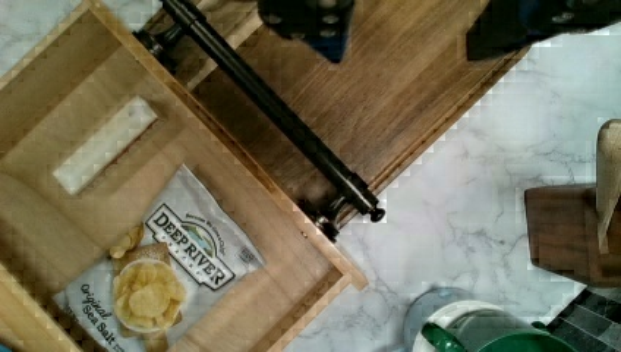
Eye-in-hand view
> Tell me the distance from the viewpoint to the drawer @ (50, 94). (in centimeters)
45.2
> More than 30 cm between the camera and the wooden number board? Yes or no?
no wooden number board visible
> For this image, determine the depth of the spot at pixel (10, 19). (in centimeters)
50.0
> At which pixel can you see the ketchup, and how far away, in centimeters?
not in frame
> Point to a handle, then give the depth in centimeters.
(271, 110), 42.1 cm
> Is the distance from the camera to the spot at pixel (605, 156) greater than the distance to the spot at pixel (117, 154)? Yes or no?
no
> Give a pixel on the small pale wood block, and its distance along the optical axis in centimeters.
(106, 144), 44.6 cm
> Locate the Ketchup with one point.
not in view
